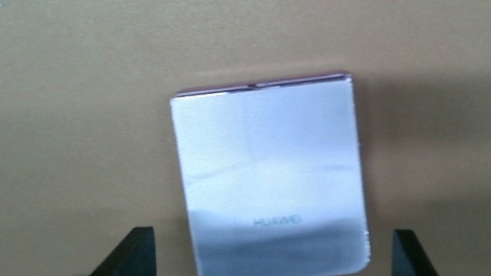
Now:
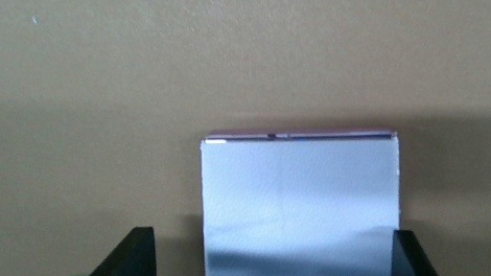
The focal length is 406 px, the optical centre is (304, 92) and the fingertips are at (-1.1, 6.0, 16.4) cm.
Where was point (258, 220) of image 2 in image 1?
[231, 165]
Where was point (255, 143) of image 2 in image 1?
[221, 95]
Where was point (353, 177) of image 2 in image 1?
[313, 117]
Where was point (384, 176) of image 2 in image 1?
[341, 114]
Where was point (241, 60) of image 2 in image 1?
[201, 22]
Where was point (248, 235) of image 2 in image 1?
[223, 180]
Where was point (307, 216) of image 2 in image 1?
[274, 157]
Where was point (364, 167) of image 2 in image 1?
[322, 107]
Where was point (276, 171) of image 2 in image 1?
[242, 119]
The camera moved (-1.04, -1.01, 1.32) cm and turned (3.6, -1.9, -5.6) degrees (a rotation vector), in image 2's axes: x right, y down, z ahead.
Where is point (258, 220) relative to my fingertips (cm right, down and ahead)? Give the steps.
Same point in image 1: (231, 165)
Lens distortion: small
Without the rotation = (231, 165) rotated by (-3.6, 1.9, 5.6) degrees = (236, 184)
Parallax in y = 184 − 220 = -36 px
Pixels from centre = 184 − 92 = 92 px
Depth = (focal length × move down − pixels from centre × move ahead) ÷ parallax = (406 × (-1.01) − 92 × 1.32) ÷ (-36) = (-410.06 − 121.44) ÷ (-36) = -531.5 ÷ (-36) = 14.8 cm
Right of the camera = (x − centre x) × depth ÷ focal length = (258 − 304) × 14.8 ÷ 406 = -1.7 cm
Down from the camera = (y − centre y) × depth ÷ focal length = (220 − 92) × 14.8 ÷ 406 = 4.7 cm
Offset = (right, down, depth) − fingertips = (-1.7, 4.7, 14.8) − (-1.1, 6.0, 16.4) = (-0.6, -1.3, -1.6) cm
Between the fingers? maybe
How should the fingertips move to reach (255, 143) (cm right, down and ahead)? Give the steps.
Same point in image 1: (221, 95)
Lens distortion: small
Without the rotation = (221, 95) rotated by (-3.6, 1.9, 5.6) degrees = (234, 113)
Parallax in y = 113 − 143 = -30 px
Pixels from centre = 113 − 92 = 21 px
Depth = (focal length × move down − pixels from centre × move ahead) ÷ parallax = (406 × (-1.01) − 21 × 1.32) ÷ (-30) = (-410.06 − 27.72) ÷ (-30) = -437.78 ÷ (-30) = 14.6 cm
Right of the camera = (x − centre x) × depth ÷ focal length = (255 − 304) × 14.6 ÷ 406 = -1.8 cm
Down from the camera = (y − centre y) × depth ÷ focal length = (143 − 92) × 14.6 ÷ 406 = 1.8 cm
Offset = (right, down, depth) − fingertips = (-1.8, 1.8, 14.6) − (-1.1, 6.0, 16.4) = (-0.7, -4.2, -1.8) cm
Between the fingers? no
